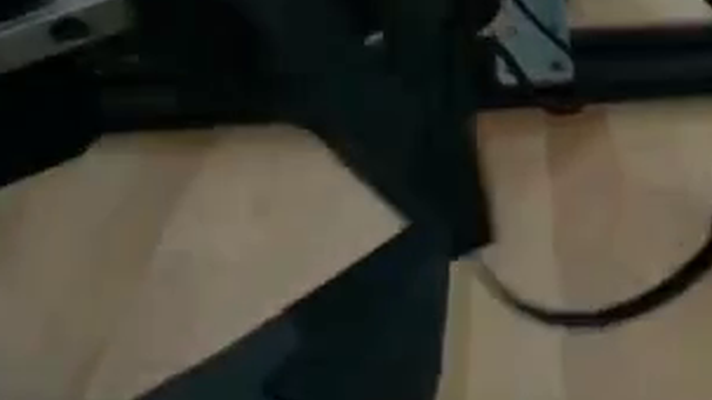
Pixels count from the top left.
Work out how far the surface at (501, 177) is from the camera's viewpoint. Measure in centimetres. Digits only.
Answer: 44.8
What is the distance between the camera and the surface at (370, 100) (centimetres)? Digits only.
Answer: 14.2
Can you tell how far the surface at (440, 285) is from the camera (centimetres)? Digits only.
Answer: 10.3
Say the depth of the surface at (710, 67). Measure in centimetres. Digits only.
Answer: 46.9
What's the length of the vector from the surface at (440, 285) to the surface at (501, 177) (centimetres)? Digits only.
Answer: 35.4
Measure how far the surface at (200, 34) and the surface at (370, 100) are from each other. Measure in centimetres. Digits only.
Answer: 3.8
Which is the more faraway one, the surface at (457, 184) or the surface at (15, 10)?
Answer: surface at (15, 10)
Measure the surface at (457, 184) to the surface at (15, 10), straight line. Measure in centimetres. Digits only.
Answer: 9.3
